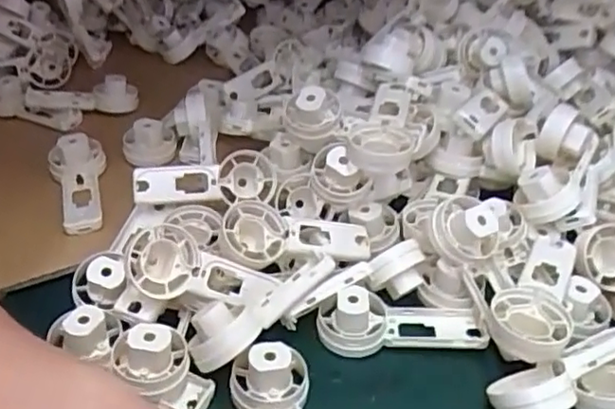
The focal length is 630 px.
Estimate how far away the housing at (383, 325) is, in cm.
35.2
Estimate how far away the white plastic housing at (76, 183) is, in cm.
43.2
